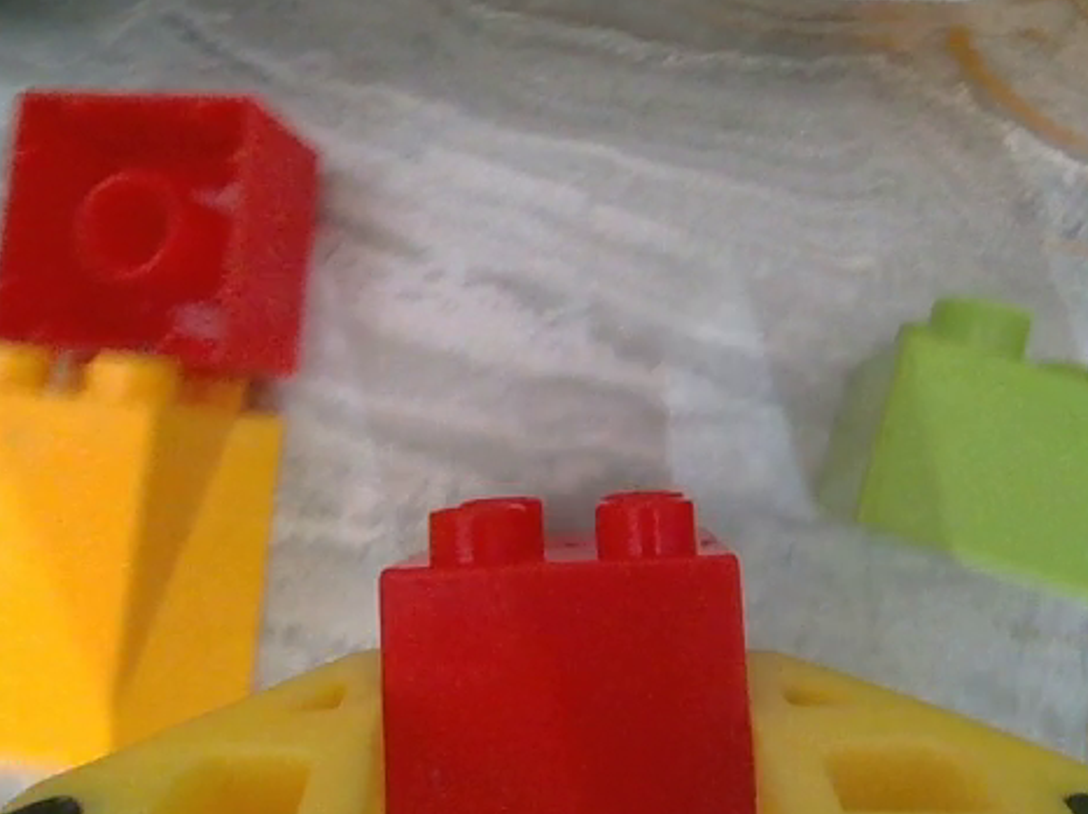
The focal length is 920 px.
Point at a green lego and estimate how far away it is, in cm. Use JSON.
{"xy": [1075, 476], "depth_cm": 8.1}
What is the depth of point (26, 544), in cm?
9.4
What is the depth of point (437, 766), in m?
0.07
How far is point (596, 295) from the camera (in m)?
0.12
